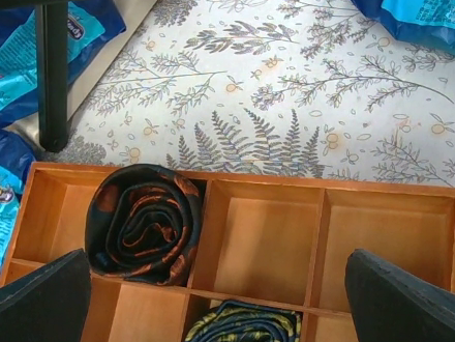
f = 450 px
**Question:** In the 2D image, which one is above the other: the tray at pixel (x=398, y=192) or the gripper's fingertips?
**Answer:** In the 2D image, the tray at pixel (x=398, y=192) is above the gripper's fingertips.

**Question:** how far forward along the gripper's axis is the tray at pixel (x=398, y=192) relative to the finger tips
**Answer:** That'd be 109 mm.

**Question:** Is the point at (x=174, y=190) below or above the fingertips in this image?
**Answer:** The point at (x=174, y=190) appears above the fingertips in the image.

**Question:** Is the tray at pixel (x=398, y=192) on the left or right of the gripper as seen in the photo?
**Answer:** Right.

